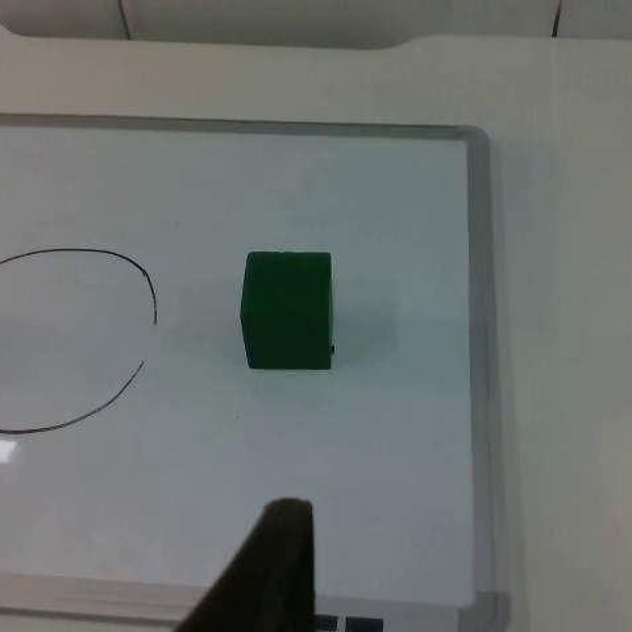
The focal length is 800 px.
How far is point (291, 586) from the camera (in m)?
0.091
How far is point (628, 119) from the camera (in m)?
0.625
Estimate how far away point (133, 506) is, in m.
0.418
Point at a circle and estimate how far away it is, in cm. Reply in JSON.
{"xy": [40, 336], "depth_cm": 49.4}
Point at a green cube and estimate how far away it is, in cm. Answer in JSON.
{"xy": [286, 296], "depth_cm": 43.9}
